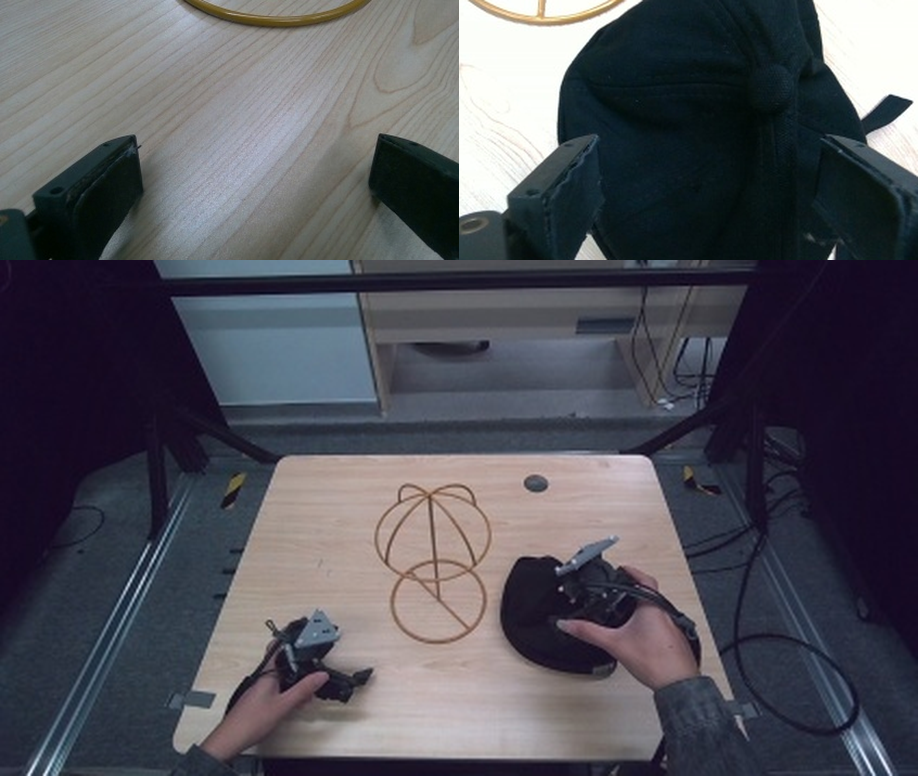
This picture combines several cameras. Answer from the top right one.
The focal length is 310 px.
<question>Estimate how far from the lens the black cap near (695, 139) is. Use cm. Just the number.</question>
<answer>13.2</answer>
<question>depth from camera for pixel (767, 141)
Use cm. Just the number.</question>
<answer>10.0</answer>
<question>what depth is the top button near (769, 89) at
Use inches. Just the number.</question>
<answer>3.9</answer>
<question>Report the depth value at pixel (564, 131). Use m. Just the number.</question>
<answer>0.163</answer>
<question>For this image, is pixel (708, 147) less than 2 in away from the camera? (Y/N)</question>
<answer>N</answer>
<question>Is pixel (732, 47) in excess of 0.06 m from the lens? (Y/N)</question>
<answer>Y</answer>
